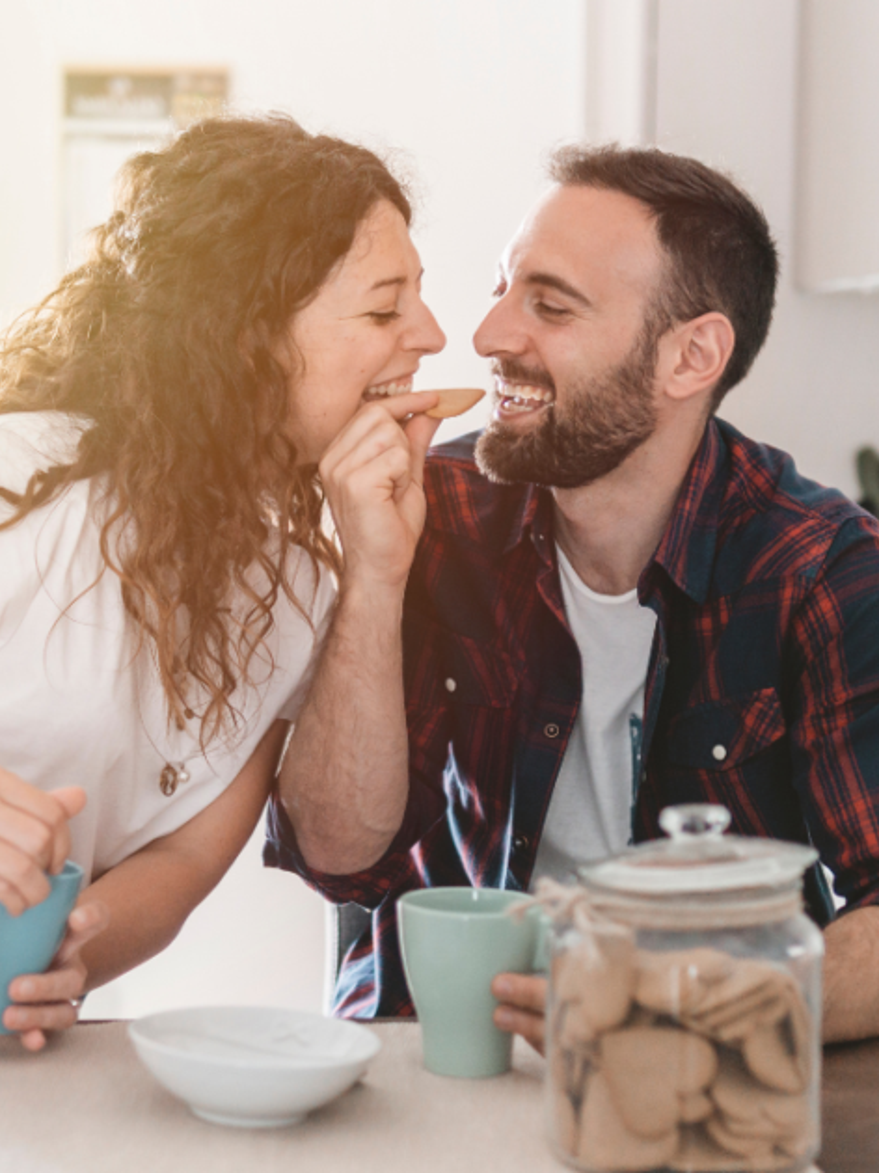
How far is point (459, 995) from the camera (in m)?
0.91
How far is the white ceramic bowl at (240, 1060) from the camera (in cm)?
84.6
